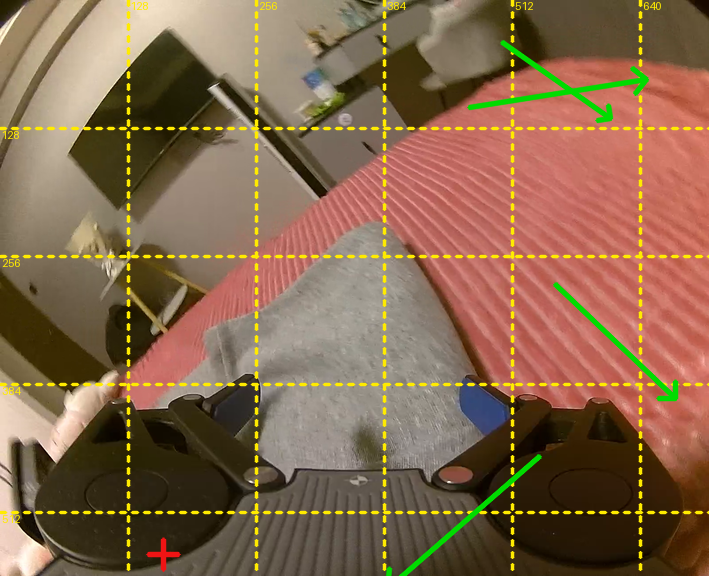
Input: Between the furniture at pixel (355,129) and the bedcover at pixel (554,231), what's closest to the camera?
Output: bedcover
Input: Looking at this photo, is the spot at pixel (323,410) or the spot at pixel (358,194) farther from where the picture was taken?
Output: spot at pixel (358,194)
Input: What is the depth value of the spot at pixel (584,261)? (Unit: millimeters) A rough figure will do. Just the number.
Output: 206
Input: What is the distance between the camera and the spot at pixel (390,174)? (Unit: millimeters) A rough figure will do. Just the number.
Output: 503
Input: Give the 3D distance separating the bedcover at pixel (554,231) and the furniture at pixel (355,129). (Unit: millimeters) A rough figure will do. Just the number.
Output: 1367
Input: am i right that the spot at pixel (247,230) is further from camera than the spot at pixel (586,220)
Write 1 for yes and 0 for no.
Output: 1
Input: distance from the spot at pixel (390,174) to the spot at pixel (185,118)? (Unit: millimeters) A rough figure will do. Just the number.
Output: 1731
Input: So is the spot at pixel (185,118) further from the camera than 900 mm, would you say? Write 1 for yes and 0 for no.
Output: 1
